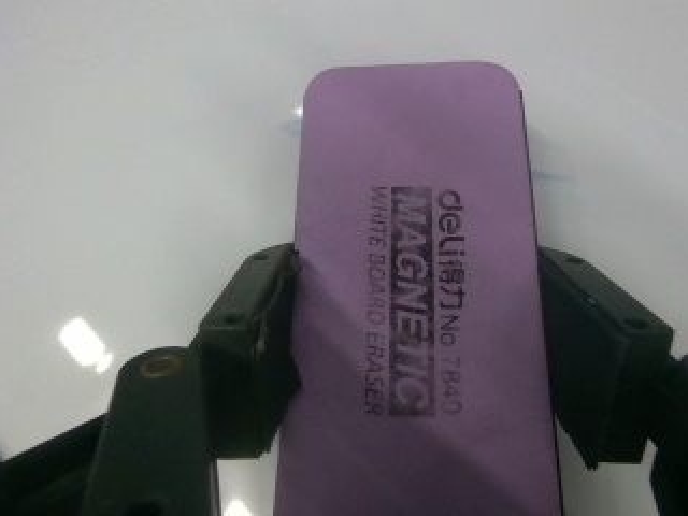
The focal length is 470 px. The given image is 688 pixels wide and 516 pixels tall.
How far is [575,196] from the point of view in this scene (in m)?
0.124

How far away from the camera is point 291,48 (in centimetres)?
15.0

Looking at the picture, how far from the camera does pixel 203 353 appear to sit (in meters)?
0.069

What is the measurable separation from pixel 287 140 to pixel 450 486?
10.3 cm

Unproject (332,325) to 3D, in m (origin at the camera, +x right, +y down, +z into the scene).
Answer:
(-0.002, 0.012, 0.083)

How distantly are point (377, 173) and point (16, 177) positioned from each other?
12.2 cm

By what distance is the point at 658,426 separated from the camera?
2.57 inches

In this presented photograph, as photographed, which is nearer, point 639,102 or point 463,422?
point 463,422

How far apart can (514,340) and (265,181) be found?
0.085 m

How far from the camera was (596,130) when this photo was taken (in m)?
0.129

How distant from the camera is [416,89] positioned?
91 mm

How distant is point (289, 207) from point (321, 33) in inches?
2.41

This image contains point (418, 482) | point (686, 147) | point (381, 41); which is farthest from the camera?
point (381, 41)

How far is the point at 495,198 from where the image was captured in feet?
0.277

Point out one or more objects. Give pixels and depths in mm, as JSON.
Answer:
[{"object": "purple eraser", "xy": [416, 291], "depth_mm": 82}]

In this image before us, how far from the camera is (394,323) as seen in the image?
82 millimetres

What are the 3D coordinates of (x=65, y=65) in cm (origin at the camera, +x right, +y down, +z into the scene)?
(-9.2, -6.4, 15.8)

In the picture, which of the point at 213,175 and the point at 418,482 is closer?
the point at 418,482
